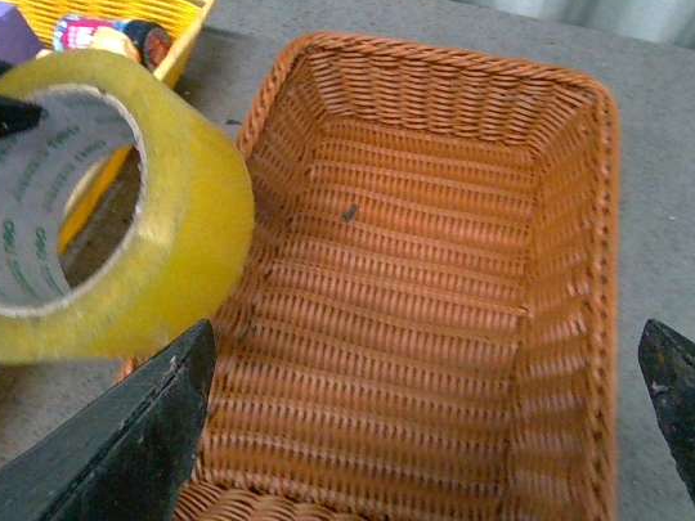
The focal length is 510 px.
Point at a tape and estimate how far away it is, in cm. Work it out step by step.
Pixel: (176, 263)
Endpoints: (108, 53), (108, 355)
Apparent span = 355 - 53 = 302 px
Real span ~ 10.6 cm
Distance from the camera = focal length * real span / apparent span = 510 * 10.6 / 302 = 17.9 cm
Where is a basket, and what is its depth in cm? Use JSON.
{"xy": [417, 322], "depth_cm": 32.3}
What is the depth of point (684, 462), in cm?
9.1
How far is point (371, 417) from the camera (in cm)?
29.3
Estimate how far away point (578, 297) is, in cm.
29.0
